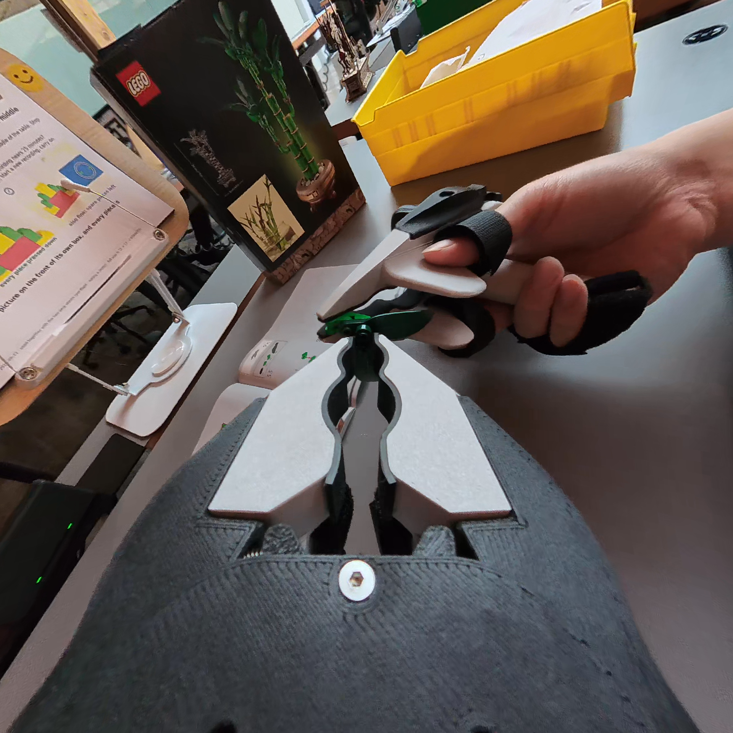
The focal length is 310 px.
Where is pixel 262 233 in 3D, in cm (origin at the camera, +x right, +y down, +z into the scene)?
(-13.9, -17.7, 41.0)

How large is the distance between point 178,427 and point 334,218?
359 millimetres

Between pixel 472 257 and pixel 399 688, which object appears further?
pixel 472 257

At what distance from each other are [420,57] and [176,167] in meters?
0.424

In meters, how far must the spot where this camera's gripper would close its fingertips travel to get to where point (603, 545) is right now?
0.165

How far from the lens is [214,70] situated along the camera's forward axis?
1.039ft

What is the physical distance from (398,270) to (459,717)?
14.7 centimetres

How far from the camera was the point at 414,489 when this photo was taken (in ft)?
0.223

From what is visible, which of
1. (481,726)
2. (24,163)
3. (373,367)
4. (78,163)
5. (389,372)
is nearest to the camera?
(481,726)

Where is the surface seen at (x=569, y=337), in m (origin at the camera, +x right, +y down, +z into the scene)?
(0.106, -0.015, 0.161)

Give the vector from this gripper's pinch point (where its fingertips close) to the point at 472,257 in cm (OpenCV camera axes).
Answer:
(5.3, -4.0, 0.1)

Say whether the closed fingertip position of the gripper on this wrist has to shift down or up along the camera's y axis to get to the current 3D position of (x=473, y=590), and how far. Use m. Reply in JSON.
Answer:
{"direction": "down", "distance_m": 0.050}

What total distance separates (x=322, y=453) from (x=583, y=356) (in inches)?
8.59

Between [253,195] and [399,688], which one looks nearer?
[399,688]

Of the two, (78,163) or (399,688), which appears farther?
(78,163)

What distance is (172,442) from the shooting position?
37.0 centimetres

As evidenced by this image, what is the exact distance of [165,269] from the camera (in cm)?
180.3

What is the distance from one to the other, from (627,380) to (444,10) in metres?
0.744

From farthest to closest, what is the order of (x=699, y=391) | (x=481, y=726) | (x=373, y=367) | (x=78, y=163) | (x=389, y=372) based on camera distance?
(x=78, y=163), (x=699, y=391), (x=373, y=367), (x=389, y=372), (x=481, y=726)

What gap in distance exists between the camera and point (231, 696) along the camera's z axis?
39 mm

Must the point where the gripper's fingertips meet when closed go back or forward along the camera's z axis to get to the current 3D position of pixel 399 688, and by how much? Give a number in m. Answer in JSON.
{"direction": "back", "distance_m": 0.113}

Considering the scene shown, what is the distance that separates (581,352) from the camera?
0.167 meters

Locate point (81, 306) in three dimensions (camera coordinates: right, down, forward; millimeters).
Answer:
(-296, -62, 320)

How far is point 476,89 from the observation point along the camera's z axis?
1.107 feet

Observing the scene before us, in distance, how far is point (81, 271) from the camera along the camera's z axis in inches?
12.76

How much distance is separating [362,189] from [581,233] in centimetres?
44.6

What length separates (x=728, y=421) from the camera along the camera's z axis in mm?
166
